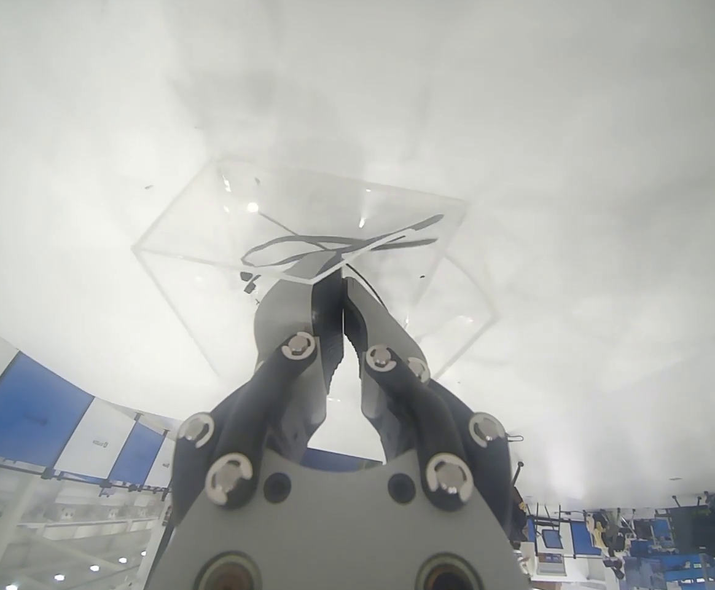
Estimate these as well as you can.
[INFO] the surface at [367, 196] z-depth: 10.1 centimeters
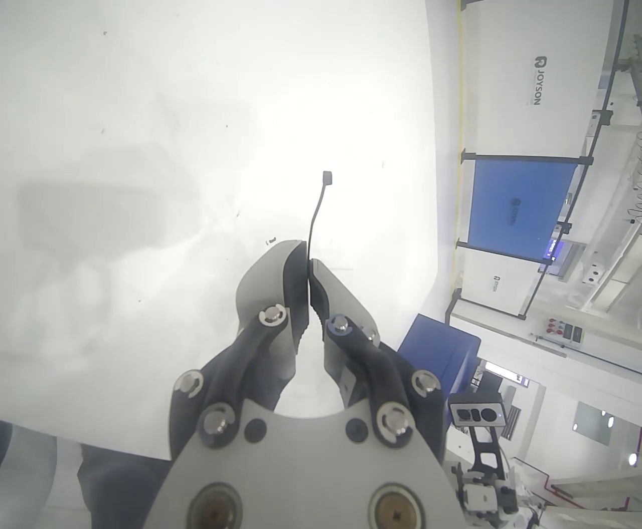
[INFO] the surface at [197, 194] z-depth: 17.0 centimeters
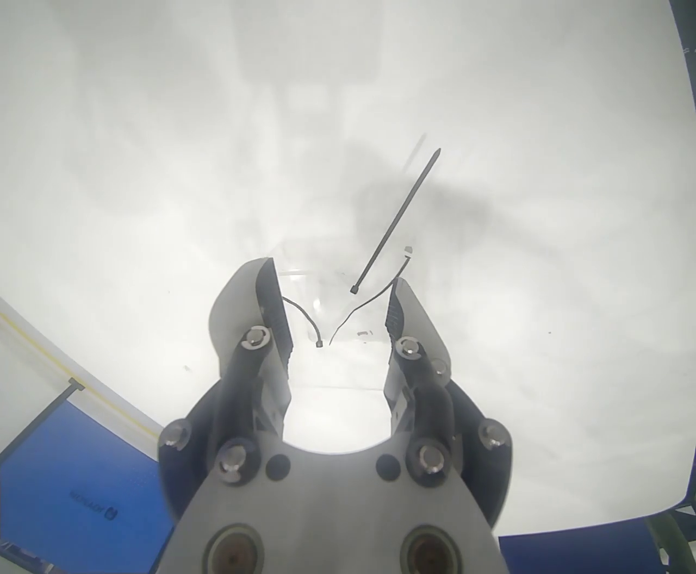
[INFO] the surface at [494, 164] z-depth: 12.4 centimeters
